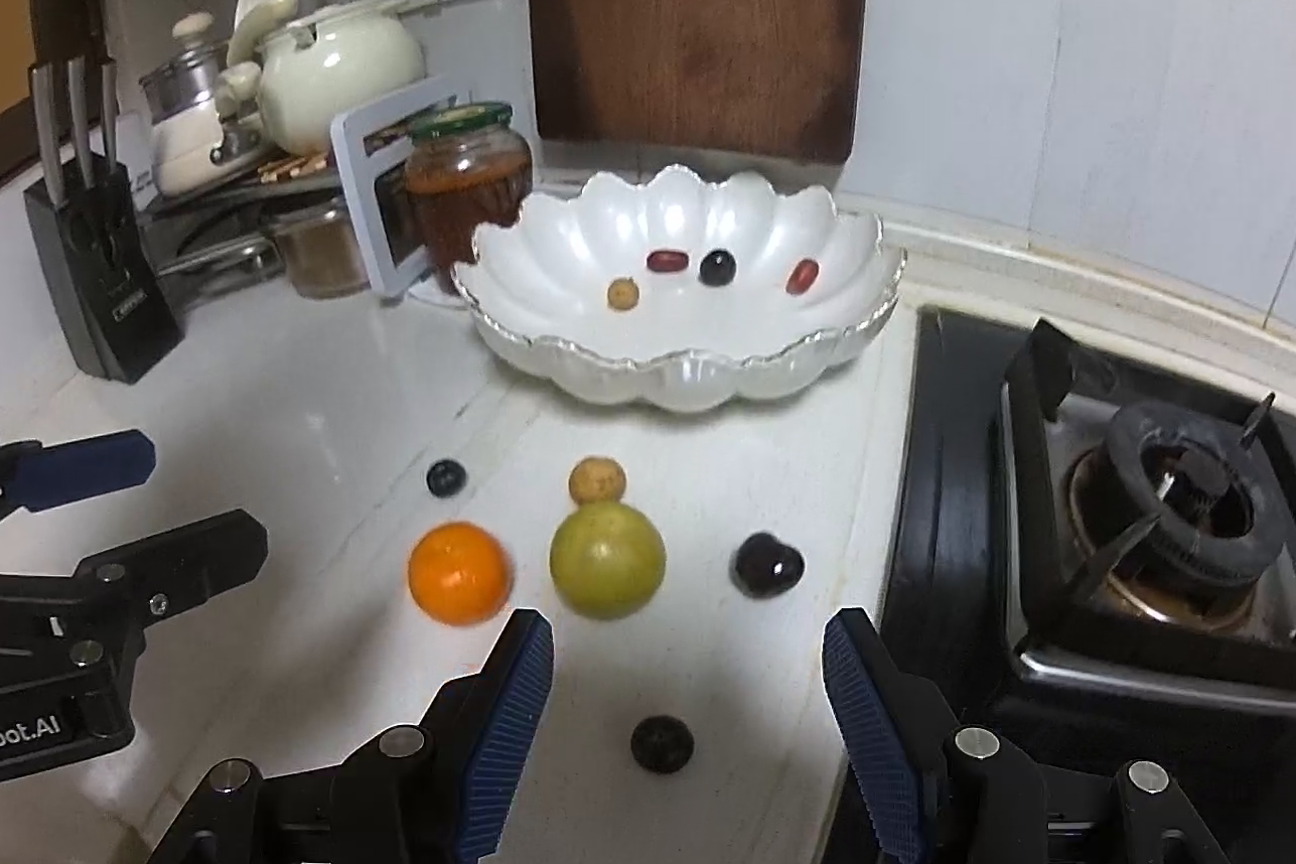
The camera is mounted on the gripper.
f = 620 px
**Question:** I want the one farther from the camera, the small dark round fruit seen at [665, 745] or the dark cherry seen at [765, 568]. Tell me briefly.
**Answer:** The dark cherry.

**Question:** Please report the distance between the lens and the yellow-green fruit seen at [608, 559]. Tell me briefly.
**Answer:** Estimated at 234 mm.

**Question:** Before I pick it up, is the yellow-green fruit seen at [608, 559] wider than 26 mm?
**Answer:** Yes.

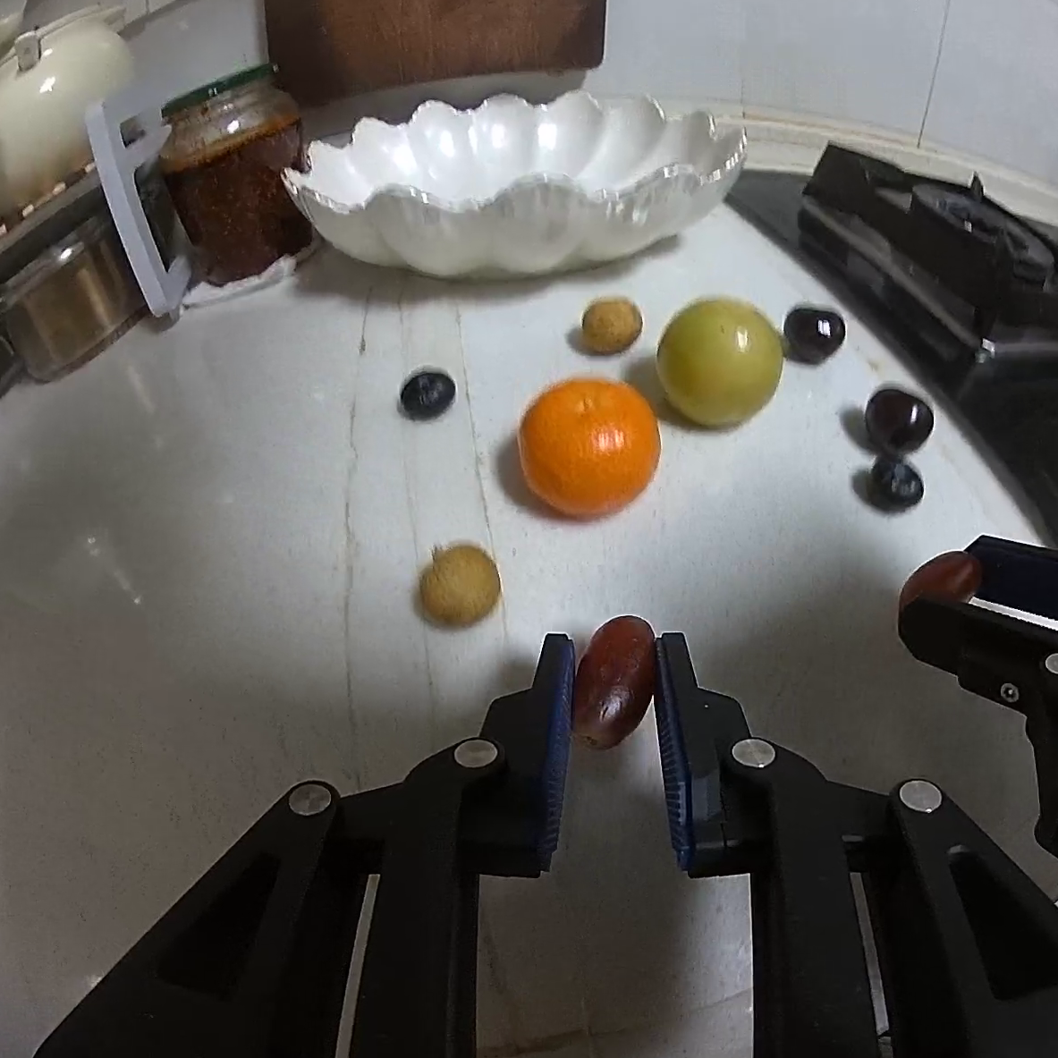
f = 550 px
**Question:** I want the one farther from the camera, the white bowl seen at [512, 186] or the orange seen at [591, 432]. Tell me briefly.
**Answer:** The white bowl.

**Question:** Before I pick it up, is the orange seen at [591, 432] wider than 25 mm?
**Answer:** Yes.

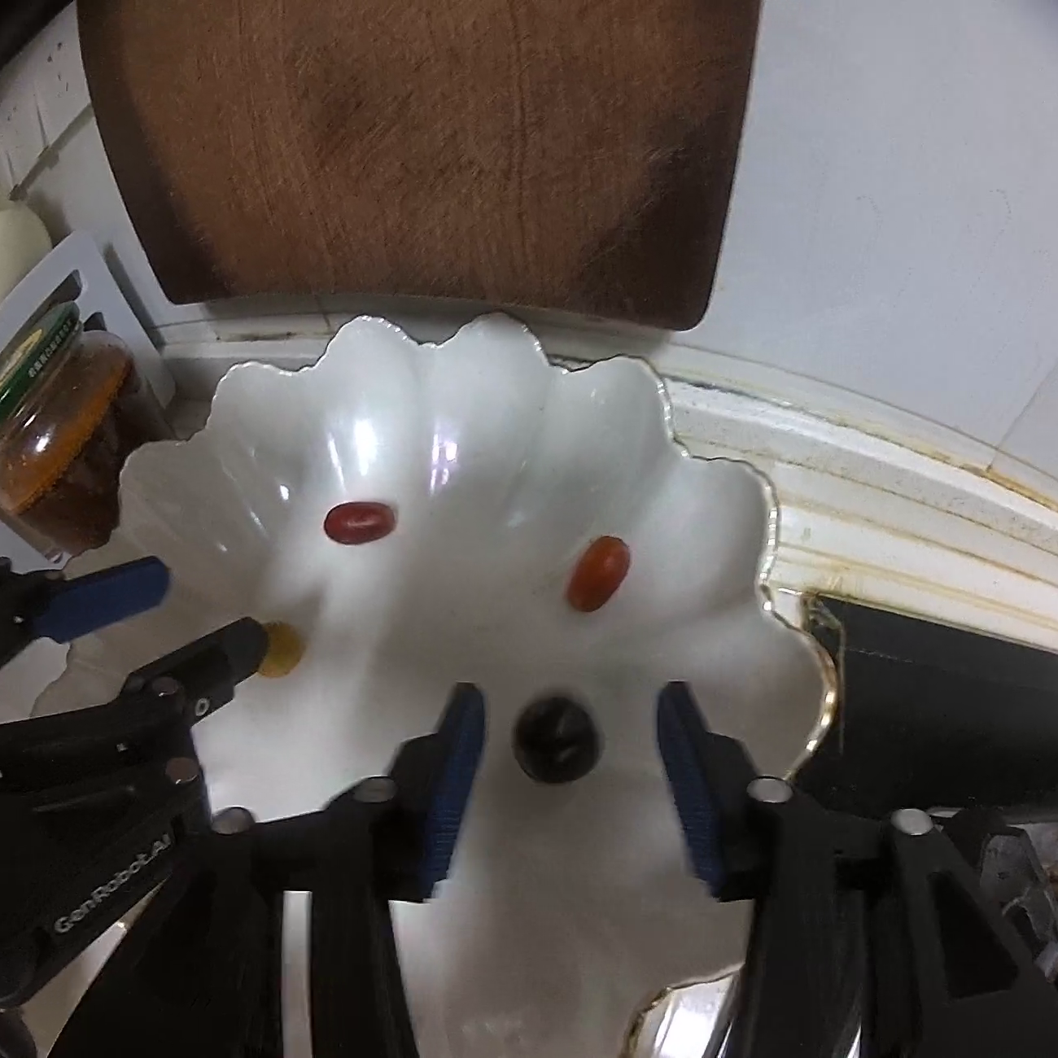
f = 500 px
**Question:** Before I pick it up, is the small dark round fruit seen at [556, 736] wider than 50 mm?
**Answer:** No.

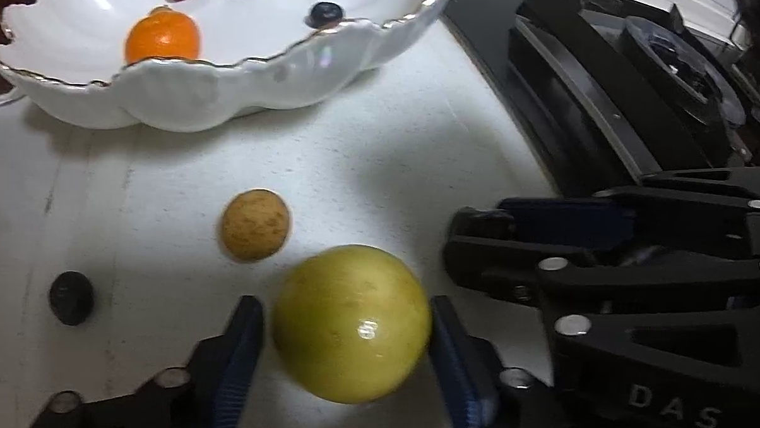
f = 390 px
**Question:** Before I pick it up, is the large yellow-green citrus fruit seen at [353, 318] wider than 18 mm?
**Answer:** Yes.

